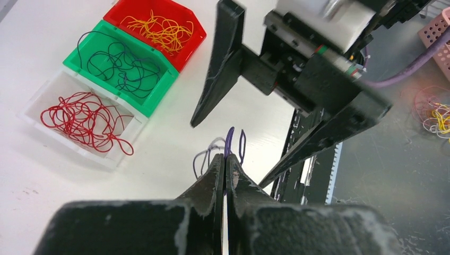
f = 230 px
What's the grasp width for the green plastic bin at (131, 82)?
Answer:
119 mm.
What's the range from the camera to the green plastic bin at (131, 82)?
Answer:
512 mm.
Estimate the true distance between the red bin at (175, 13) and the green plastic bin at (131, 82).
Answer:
182 mm.
